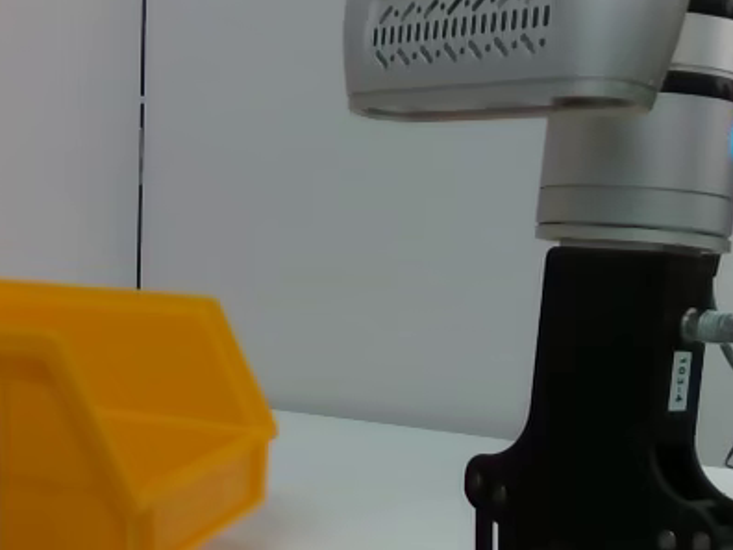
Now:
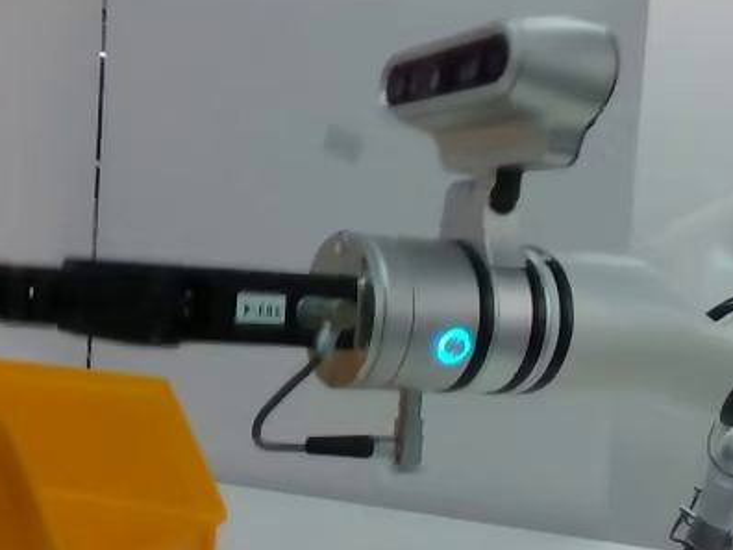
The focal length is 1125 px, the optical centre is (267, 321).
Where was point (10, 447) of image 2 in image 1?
[65, 360]
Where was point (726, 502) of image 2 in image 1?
out of view
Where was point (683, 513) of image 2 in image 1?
out of view
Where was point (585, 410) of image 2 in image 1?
hidden
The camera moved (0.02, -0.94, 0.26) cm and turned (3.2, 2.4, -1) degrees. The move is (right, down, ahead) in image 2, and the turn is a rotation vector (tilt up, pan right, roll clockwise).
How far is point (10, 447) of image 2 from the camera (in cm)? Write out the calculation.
Match in image 1: (65, 360)
Lens distortion: small
Without the rotation = (65, 360) rotated by (-3.2, -2.4, 1) degrees = (14, 420)
Disparity in y = 420 - 447 = -27 px
Pixels from centre = 420 - 321 = 99 px
Depth = (focal length * move down - pixels from centre * move ahead) / disparity = (1125 * (-0.94) - 99 * 0.26) / (-27) = (-1057.5 - 25.74) / (-27) = -1083.24 / (-27) = 40.1 cm
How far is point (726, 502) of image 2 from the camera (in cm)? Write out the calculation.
Match in image 1: out of view, so can't triangulate
Depth by eye: about 189.0 cm
